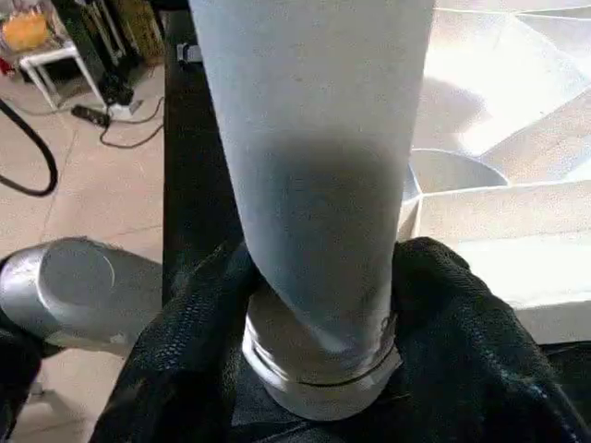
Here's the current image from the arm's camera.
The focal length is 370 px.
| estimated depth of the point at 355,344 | 11.2 cm |
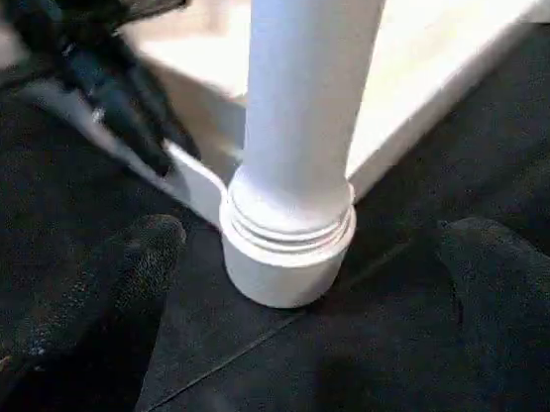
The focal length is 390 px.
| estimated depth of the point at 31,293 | 19.1 cm |
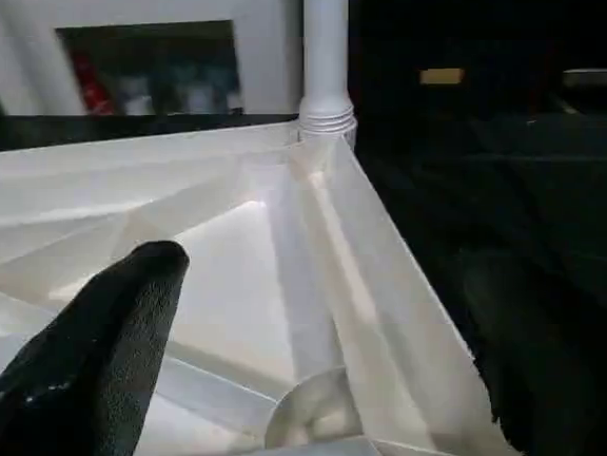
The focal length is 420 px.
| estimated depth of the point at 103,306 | 7.1 cm |
